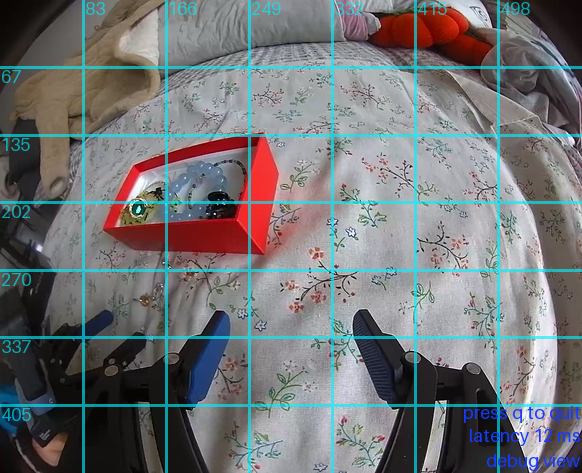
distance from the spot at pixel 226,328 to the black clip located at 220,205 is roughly 93 mm
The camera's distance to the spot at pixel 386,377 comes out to 68 mm.
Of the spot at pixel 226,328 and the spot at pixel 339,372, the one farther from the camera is the spot at pixel 339,372.
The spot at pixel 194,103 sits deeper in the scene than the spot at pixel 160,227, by 164 mm.
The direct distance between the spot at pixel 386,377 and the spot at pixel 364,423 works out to 93 mm.
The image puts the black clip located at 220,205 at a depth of 157 mm.
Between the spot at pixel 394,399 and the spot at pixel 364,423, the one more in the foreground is the spot at pixel 394,399.
